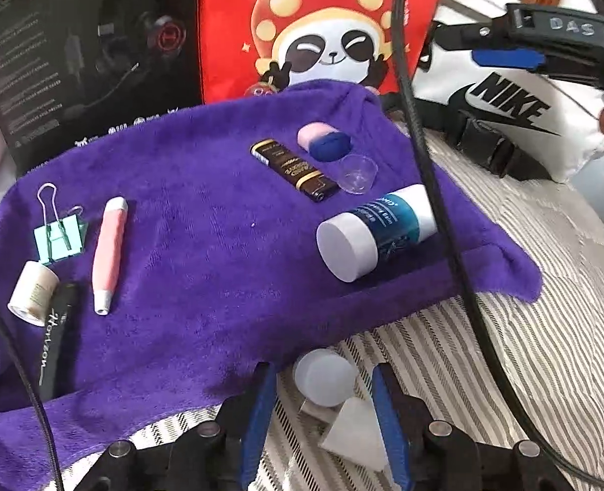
Operator: please estimate depth for the blue-and-white tube at pixel <376, 237>
Give it in centimetres. Round it. Write numbers in words.
Robot: fifteen centimetres
Operator: Estimate the camera's range to the purple towel at pixel <190, 266>. Give it in centimetres. Round it. Write numbers in words.
Robot: seventeen centimetres
Operator: The point at <327, 221> closer than 7 centimetres to the lens?
Robot: no
Operator: Quick check: how far is the pink tube at pixel <109, 254> from the white wedge at pixel <354, 433>? Give it in centimetres. Round it. Write numbers in words.
Robot: seventeen centimetres
Operator: I need to know: is the brown lighter at pixel <297, 174> over 9 centimetres from the camera?
Robot: yes
Operator: Need depth of the point at <439, 49> from the camera. Give it in centimetres. Round it. Write numbers in words.
Robot: twenty-seven centimetres
Operator: Is the pink tube at pixel <109, 254> more remote from the camera than the white wedge at pixel <354, 433>?
Robot: yes
Operator: I need to know which of the point at <214, 127> and the white round cap at pixel <326, 386> is farther from the camera.
Robot: the point at <214, 127>
